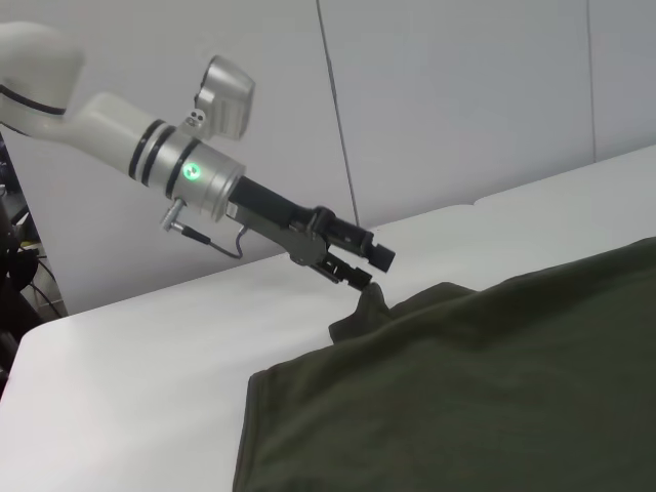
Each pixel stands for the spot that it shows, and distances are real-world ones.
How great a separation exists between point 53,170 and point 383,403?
20.94 inches

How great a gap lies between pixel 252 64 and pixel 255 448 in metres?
0.509

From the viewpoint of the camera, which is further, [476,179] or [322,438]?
[476,179]

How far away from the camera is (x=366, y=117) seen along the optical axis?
0.849 meters

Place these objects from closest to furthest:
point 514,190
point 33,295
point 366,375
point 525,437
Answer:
point 525,437, point 366,375, point 514,190, point 33,295

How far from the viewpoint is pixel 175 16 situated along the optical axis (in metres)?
0.739

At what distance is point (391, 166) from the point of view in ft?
2.899

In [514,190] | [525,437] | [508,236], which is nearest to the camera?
[525,437]

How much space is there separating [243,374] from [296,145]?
0.380 meters

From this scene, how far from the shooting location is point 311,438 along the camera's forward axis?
43.5 centimetres

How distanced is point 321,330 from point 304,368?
86mm

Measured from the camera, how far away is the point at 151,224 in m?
0.817

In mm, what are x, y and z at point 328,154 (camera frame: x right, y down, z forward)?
(-8, -128, 852)

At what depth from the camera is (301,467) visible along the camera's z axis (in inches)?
15.92

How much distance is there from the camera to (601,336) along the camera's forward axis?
1.577 feet

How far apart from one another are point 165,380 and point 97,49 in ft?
1.333

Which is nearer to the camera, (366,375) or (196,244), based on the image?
(366,375)

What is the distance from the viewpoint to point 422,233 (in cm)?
81.2

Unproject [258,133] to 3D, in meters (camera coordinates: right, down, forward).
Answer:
(-0.099, -0.150, 0.817)

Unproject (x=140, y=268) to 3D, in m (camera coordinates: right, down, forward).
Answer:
(-0.258, 0.027, 0.831)

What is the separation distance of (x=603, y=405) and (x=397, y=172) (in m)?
0.534

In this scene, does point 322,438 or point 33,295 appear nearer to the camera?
point 322,438

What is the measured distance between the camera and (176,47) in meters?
0.752
